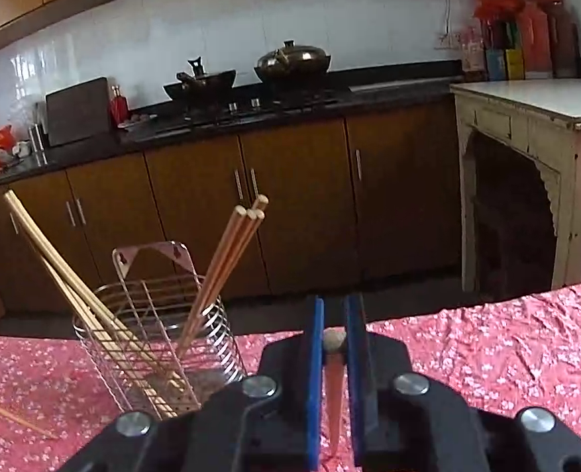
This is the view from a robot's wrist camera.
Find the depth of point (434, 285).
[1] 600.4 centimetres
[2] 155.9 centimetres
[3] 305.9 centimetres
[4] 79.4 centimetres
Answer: 2
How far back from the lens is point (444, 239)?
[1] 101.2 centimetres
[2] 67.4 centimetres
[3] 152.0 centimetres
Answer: 3
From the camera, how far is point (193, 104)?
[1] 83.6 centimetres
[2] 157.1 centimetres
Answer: 2
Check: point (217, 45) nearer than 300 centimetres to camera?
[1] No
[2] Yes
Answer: 2
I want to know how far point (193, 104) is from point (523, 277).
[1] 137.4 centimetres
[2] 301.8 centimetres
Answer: 1
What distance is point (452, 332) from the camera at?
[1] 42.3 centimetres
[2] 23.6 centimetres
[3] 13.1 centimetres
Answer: 1
